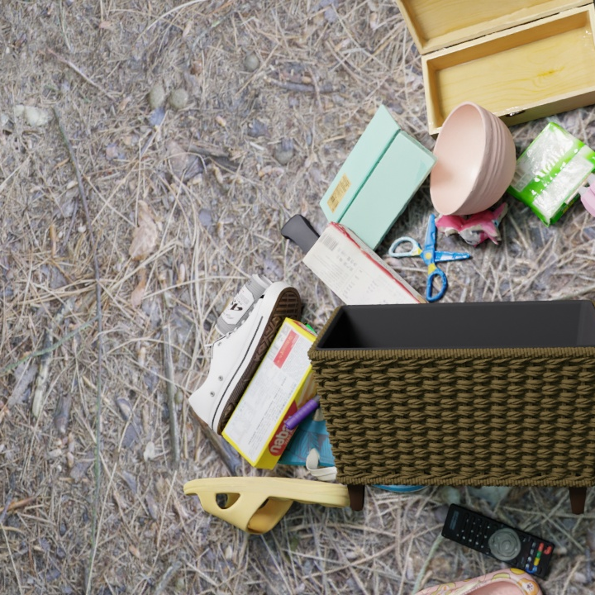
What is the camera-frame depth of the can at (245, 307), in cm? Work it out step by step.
Opposite edges: (264, 278), (219, 334)
Physical size across the line of sight: about 11.2 cm
Size in pixels = sqrt((264 - 219)^2 + (334 - 278)^2) = 72 px
Focal length: about 760 px
Distance from the camera = focal length * physical size / size in pixels = 760 * 11.2 / 72 = 118.2 cm
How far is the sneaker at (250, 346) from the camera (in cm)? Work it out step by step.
Opposite edges: (287, 283), (197, 415)
Physical size across the line of sight: about 24.0 cm
Size in pixels = sqrt((287 - 197)^2 + (415 - 283)^2) = 160 px
Distance from the camera = focal length * physical size / size in pixels = 760 * 24.0 / 160 = 114.0 cm
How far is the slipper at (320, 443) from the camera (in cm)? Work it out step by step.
Opposite edges: (283, 452), (424, 487)
Physical size across the line of sight: about 20.4 cm
Size in pixels = sqrt((424 - 283)^2 + (487 - 452)^2) = 145 px
Distance from the camera = focal length * physical size / size in pixels = 760 * 20.4 / 145 = 106.9 cm
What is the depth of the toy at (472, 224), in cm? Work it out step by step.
Opposite edges: (436, 225), (507, 209)
Physical size across the line of sight: about 10.1 cm
Size in pixels = sqrt((507 - 436)^2 + (225 - 209)^2) = 73 px
Distance from the camera = focal length * physical size / size in pixels = 760 * 10.1 / 73 = 105.2 cm
